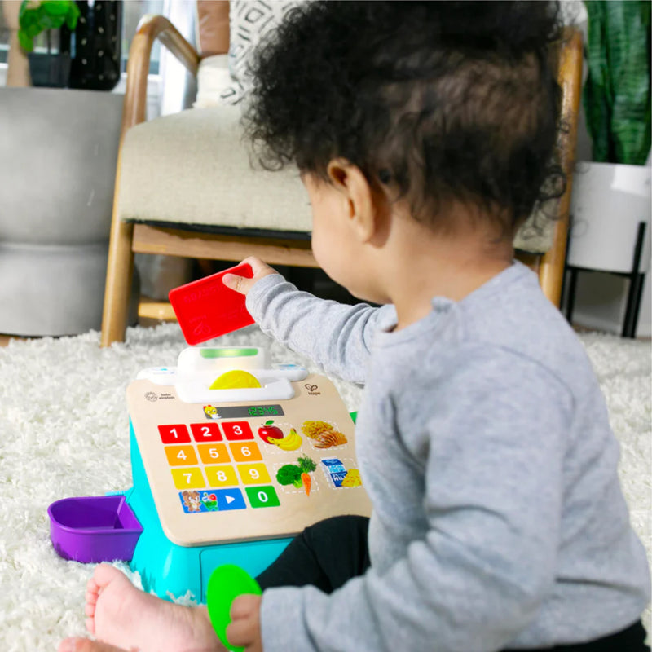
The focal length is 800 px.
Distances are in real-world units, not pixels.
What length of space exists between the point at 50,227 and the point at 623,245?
4.06 ft

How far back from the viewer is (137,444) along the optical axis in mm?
745

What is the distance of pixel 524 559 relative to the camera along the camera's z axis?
0.41 m

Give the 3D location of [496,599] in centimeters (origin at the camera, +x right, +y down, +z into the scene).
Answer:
(9, 14, 41)

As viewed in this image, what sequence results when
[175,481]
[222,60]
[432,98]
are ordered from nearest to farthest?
[432,98]
[175,481]
[222,60]

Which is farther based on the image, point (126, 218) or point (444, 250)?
point (126, 218)

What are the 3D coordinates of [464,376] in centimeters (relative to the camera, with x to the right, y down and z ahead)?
(8, 3, 45)

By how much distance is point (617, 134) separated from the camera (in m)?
1.82

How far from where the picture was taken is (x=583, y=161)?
1899 mm

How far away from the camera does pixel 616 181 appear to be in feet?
5.83

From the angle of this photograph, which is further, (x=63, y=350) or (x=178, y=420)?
(x=63, y=350)

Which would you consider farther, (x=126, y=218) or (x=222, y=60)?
(x=222, y=60)

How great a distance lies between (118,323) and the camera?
4.72 ft

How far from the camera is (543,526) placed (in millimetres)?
417

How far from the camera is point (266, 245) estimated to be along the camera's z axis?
1.38 m

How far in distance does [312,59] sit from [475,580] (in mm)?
341

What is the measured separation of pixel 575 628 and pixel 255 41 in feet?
4.60

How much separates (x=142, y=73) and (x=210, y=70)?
12.9 inches

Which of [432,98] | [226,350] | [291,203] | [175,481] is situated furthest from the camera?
[291,203]

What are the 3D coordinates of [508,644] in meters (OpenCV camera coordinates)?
(0.11, 0.19, 0.47)

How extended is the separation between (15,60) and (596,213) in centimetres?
137

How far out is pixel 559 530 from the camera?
0.44 m

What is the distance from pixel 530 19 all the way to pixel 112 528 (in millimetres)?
577
